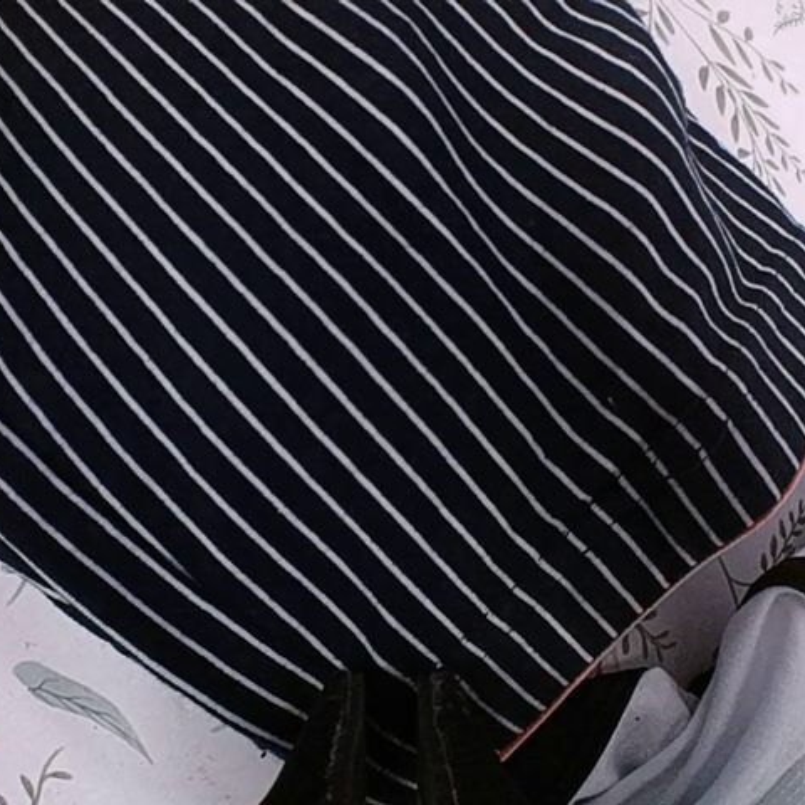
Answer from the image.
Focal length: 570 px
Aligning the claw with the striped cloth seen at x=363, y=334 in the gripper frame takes 0.4cm left and 5.6cm up.
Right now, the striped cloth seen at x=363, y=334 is 6.3cm from the gripper tips.
